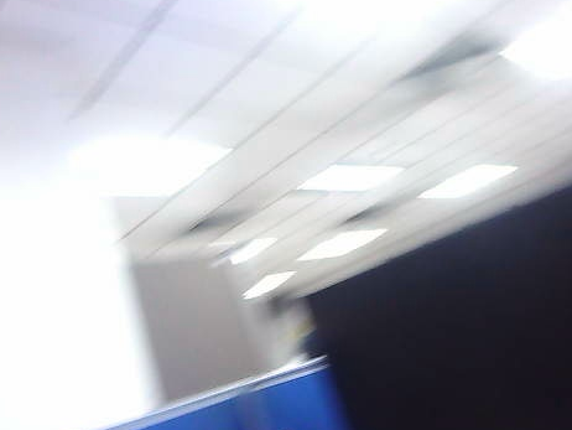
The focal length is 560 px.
Let me know the depth of point 510,345.
58.8 centimeters
please estimate depth for point 429,279
65.3 centimeters
How far from the camera would you say point 395,387 is?
69.8 centimeters
Please tell me whether point 166,421 or point 437,302 is farther from the camera.
point 166,421
What distance is point 222,420 from the camera at?
107.7 centimeters
